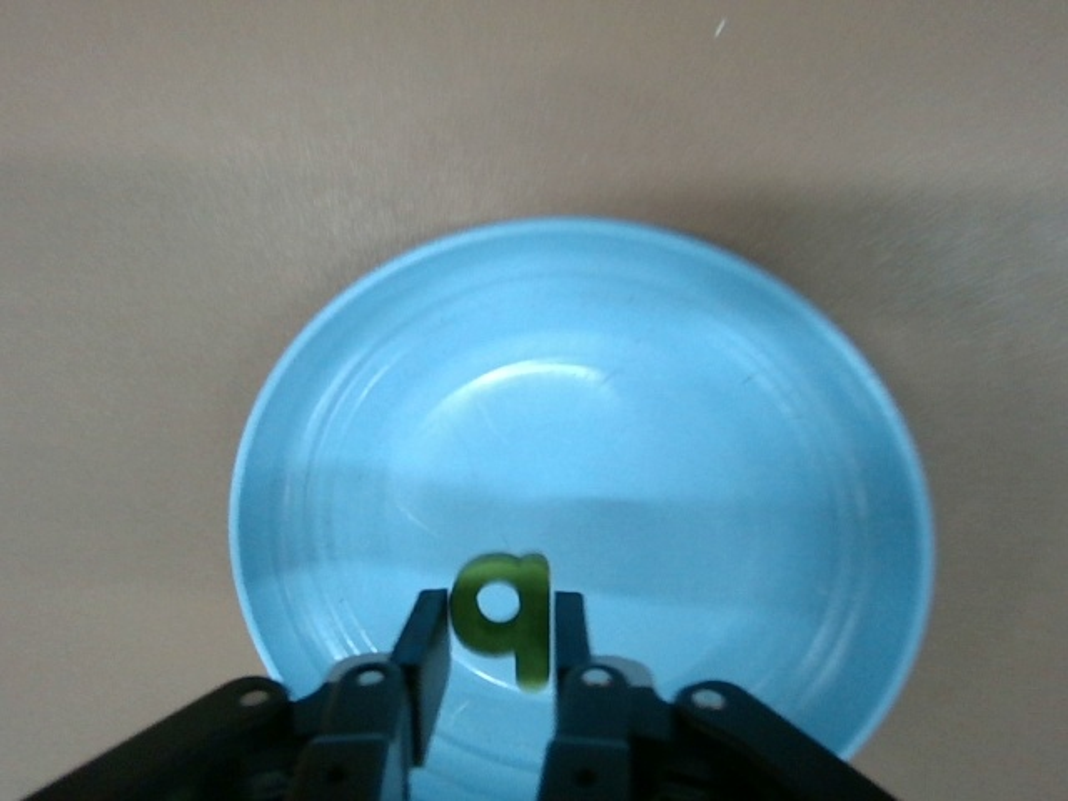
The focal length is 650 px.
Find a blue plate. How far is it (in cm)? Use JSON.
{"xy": [598, 396], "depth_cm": 18.9}
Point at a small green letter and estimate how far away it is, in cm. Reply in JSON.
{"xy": [521, 634], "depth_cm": 15.4}
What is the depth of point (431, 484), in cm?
20.2
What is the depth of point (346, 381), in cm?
18.9
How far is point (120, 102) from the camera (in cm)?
19.0
